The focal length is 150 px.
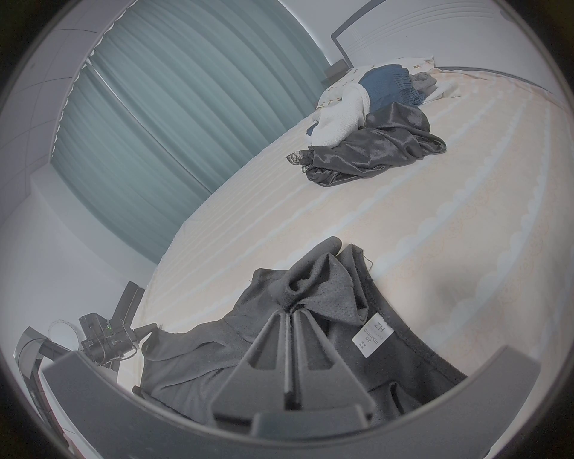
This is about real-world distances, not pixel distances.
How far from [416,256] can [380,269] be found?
0.035 meters

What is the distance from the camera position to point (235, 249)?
0.319 metres

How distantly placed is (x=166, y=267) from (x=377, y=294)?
3.126 ft

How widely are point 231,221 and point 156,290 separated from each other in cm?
57.7

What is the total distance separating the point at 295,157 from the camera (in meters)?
0.281

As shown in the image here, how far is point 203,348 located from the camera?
178 mm

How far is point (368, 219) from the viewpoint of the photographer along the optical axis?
17.0 cm

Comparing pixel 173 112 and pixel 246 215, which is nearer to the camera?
pixel 246 215

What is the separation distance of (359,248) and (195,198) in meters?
1.816

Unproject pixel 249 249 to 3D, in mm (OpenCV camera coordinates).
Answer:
(-70, 37, 285)

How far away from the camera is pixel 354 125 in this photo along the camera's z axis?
9.21 inches

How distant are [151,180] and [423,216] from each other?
82.01 inches

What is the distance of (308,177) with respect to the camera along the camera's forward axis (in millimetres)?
318

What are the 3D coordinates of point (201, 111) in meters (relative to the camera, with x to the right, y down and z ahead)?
(-0.778, -1.067, 1.084)

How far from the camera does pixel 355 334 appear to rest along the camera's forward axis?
0.340ft

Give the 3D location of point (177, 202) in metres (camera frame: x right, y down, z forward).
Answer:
(-1.247, -0.309, 1.539)

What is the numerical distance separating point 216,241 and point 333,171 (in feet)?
1.171

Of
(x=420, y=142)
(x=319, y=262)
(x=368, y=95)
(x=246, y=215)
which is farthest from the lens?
(x=246, y=215)

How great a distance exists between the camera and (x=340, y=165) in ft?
0.755

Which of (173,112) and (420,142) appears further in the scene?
(173,112)

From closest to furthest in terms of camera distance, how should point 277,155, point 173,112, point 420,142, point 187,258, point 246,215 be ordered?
point 420,142 → point 246,215 → point 187,258 → point 277,155 → point 173,112

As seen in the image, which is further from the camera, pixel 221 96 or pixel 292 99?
pixel 292 99

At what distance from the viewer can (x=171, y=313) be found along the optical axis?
33.0 cm
